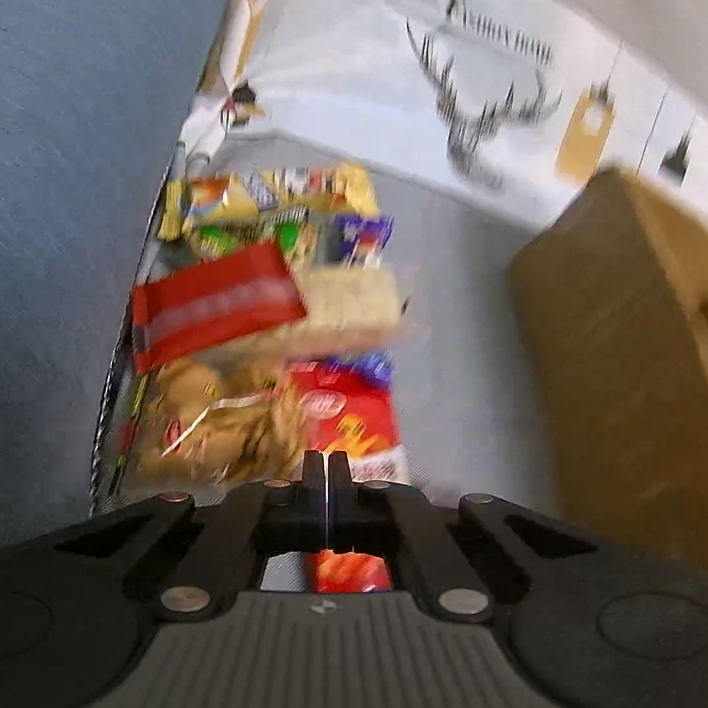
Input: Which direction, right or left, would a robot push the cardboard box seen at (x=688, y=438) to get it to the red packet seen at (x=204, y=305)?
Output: left
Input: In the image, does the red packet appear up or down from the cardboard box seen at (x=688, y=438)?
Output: up
